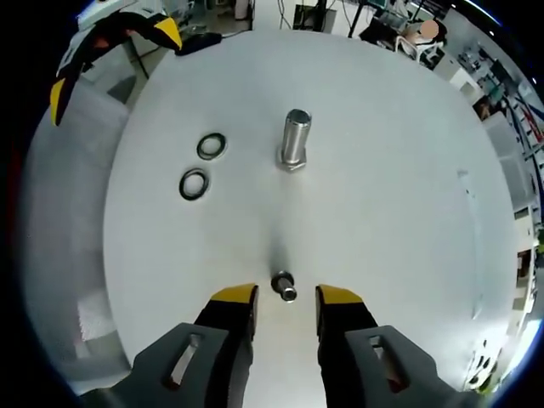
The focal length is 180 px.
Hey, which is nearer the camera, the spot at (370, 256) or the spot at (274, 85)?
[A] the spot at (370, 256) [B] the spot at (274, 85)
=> A
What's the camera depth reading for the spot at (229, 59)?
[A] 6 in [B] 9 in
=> B
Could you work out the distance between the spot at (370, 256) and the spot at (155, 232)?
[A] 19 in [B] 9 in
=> B
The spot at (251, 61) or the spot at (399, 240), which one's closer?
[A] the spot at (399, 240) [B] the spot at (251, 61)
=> A
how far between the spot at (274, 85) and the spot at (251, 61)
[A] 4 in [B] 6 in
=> A
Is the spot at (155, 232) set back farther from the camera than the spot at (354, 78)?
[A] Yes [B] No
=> B
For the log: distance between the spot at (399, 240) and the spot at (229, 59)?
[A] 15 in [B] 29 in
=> A
